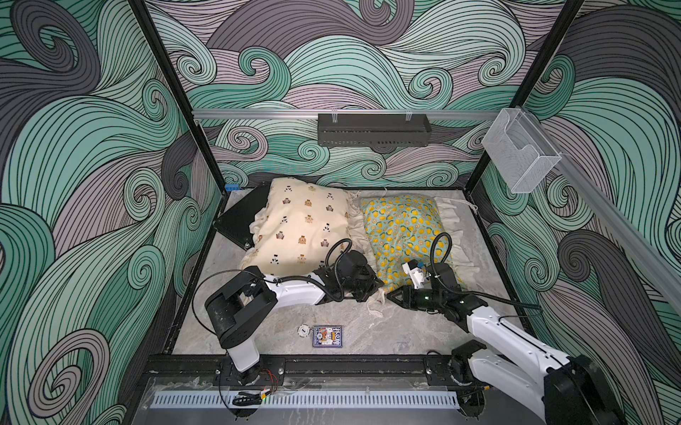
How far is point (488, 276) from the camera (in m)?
0.949
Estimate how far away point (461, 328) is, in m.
0.616
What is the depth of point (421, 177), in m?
1.239
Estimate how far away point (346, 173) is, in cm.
121.8
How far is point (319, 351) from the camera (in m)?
0.788
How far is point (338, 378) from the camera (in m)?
0.738
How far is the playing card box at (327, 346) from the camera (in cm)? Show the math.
Physical span ≈ 9.2 cm
Opposite edges: (312, 346), (342, 347)
Apparent span = √((342 − 312)² + (347 − 346)²) = 30 px
Focal length ≈ 260 px
Distance from the camera = focal length × physical span ÷ apparent span = 260 × 9.2 ÷ 30 = 79.7 cm
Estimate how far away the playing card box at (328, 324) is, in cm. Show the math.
Physical span ≈ 9.2 cm
Opposite edges: (313, 325), (342, 324)
Apparent span = √((342 − 313)² + (325 − 324)²) = 29 px
Distance from the camera = focal length × physical span ÷ apparent span = 260 × 9.2 ÷ 29 = 82.5 cm
